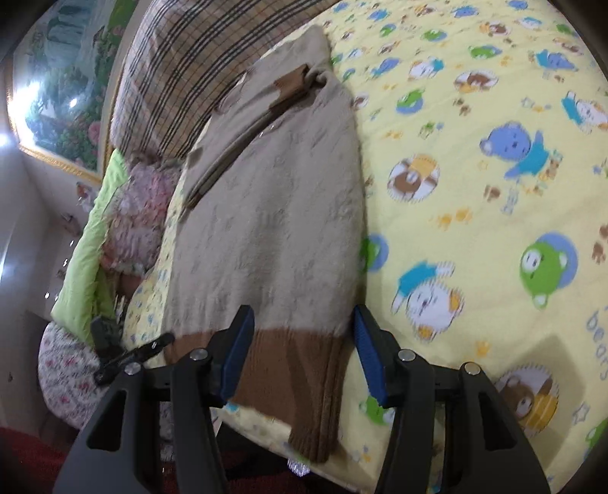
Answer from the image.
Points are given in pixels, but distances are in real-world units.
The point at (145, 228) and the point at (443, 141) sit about 81.4 cm from each other.
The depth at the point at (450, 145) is 11.9 cm.
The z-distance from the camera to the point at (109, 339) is 26.3 cm.
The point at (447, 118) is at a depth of 12.3 cm.
